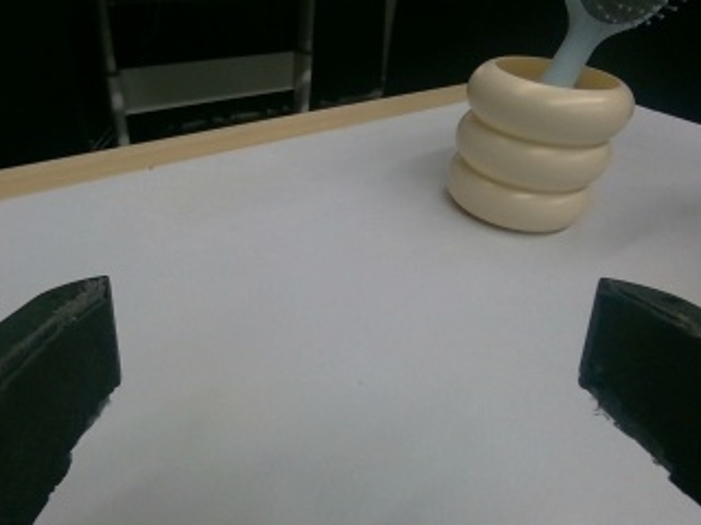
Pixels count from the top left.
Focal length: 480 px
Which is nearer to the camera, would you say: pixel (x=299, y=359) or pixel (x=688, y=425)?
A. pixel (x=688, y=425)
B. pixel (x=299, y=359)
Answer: A
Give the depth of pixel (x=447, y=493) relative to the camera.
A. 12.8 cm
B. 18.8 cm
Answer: B
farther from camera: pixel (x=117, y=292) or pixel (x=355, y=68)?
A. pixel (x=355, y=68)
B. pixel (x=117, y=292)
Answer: A
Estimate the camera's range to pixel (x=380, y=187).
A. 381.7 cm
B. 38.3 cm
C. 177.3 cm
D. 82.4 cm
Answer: B
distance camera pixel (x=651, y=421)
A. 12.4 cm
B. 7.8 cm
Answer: B
